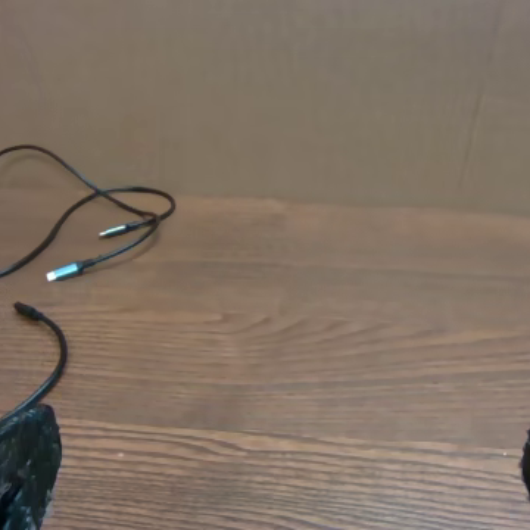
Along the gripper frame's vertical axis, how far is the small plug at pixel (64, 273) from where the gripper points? 12.9 cm down.
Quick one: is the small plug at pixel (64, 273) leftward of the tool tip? Yep.
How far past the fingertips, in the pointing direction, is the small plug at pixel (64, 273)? 32.5 cm.
